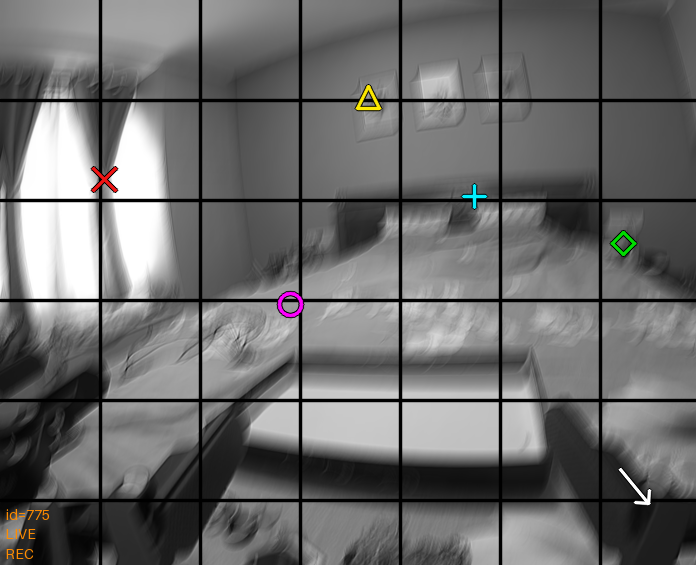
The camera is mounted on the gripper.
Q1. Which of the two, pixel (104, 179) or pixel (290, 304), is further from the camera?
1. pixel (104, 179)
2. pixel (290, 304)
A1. 1

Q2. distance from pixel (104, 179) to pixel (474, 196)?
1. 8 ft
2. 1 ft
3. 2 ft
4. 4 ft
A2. 1

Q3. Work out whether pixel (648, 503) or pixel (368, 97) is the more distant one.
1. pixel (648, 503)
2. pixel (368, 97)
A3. 2

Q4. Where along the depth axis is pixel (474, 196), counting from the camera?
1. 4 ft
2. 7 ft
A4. 2

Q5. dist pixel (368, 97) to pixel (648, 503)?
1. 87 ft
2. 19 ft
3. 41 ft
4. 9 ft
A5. 4

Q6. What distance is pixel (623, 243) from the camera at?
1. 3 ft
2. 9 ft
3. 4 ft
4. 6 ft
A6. 4

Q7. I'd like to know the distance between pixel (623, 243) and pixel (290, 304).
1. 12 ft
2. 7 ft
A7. 2

